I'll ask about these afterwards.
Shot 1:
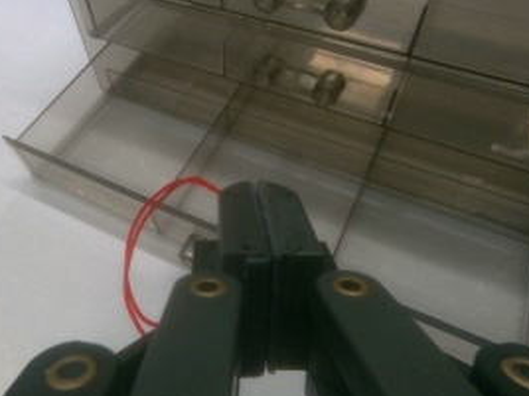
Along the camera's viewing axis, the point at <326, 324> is 69 millimetres out.
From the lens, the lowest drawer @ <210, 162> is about 211 millimetres away.
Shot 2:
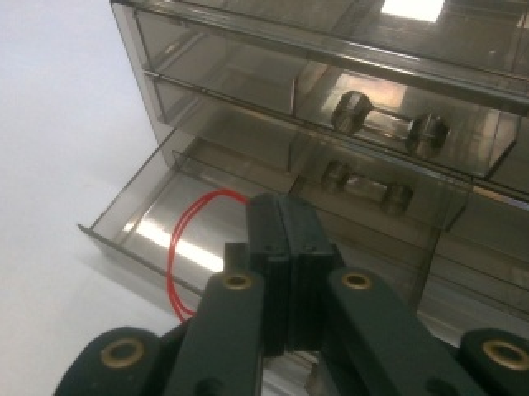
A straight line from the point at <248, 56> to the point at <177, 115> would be 63 millimetres long.
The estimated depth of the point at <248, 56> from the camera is 134 millimetres.
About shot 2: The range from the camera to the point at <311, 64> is 123 millimetres.
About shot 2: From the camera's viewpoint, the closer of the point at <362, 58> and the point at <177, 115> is the point at <362, 58>.
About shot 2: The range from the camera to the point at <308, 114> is 141 millimetres.
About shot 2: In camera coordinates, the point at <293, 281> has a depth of 80 millimetres.
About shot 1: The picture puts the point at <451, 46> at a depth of 141 millimetres.
